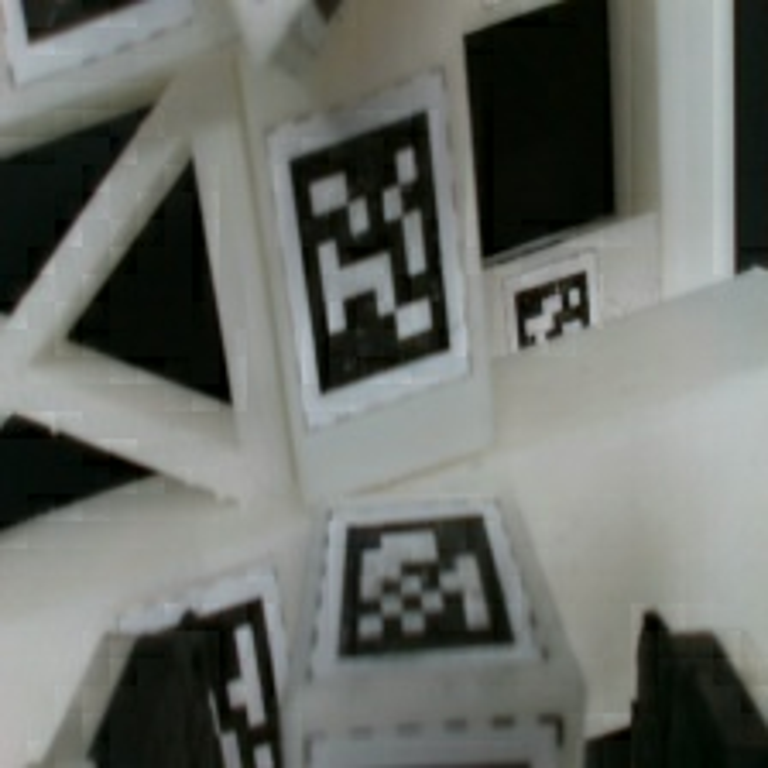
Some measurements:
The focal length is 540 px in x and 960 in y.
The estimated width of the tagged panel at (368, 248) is 28 mm.
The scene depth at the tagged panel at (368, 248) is 78 mm.
